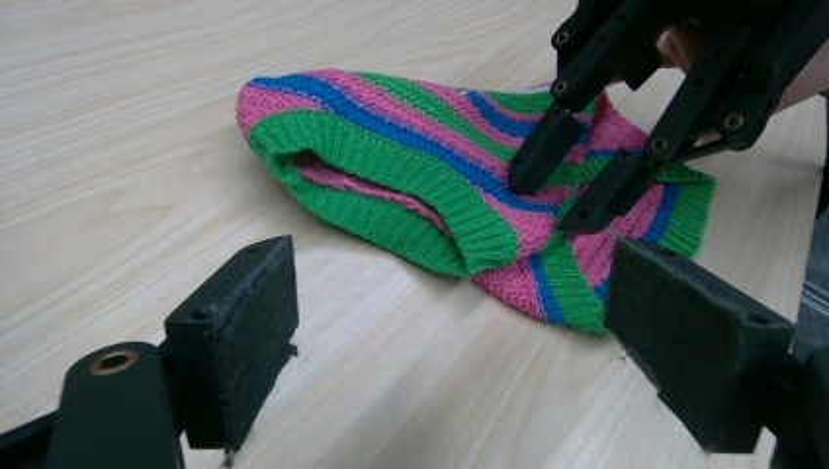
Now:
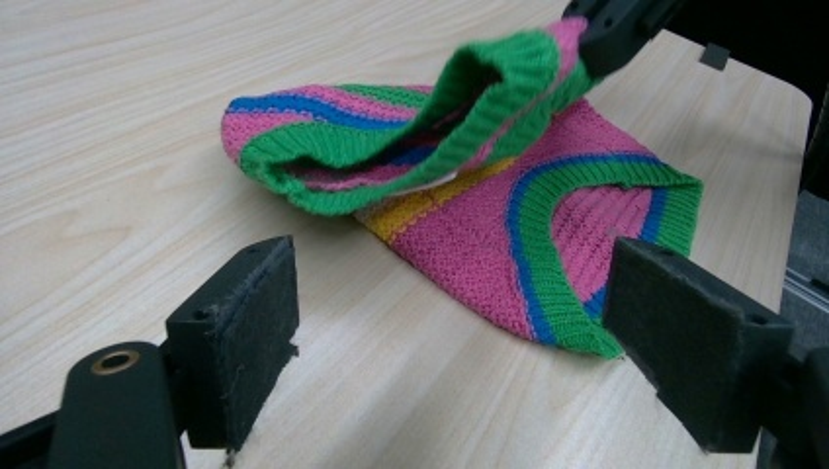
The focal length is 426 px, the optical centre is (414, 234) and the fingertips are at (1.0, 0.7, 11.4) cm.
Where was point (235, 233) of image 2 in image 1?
[268, 215]
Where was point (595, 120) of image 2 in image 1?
[611, 116]
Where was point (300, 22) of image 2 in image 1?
[329, 21]
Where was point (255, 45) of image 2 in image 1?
[287, 42]
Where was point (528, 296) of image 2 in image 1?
[539, 277]
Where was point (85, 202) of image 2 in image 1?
[129, 182]
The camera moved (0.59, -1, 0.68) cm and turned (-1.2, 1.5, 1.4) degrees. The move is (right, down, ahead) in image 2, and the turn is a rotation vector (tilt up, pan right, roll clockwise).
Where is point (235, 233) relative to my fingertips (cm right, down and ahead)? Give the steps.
Same point in image 1: (268, 215)
Lens distortion: small
With the camera's turn undone = (268, 215) rotated by (1.2, -1.5, -1.4) degrees = (255, 210)
Shift in y = 210 − 233 = -23 px
Pixels from centre = 210 − 234 = -24 px
Depth = (focal length × move down − pixels from centre × move ahead) ÷ shift = (426 × (-1) − (-24) × 0.68) ÷ (-23) = (-426 − (-16.32)) ÷ (-23) = -409.68 ÷ (-23) = 17.8 cm
Right of the camera = (x − centre x) × depth ÷ focal length = (235 − 414) × 17.8 ÷ 426 = -7.5 cm
Down from the camera = (y − centre y) × depth ÷ focal length = (233 − 234) × 17.8 ÷ 426 = 0.0 cm
From the fingertips = (right, down, depth) − fingertips = (-7.5, 0.0, 17.8) − (1.0, 0.7, 11.4) = (-8.5, -0.7, 6.4) cm
Would closing now pinch that exact spot? no
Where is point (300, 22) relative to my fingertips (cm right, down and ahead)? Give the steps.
Same point in image 1: (329, 21)
Lens distortion: small, but the shift is too small to rely on once the turn is undone
Depth by eye ≈ 29.3 cm
Right of the camera ≈ -8.0 cm
Down from the camera ≈ -14.8 cm
From the fingertips = (right, down, depth) − fingertips = (-8.0, -14.8, 29.3) − (1.0, 0.7, 11.4) = (-9.0, -15.5, 17.9) cm
Would closing now pinch that exact spot? no
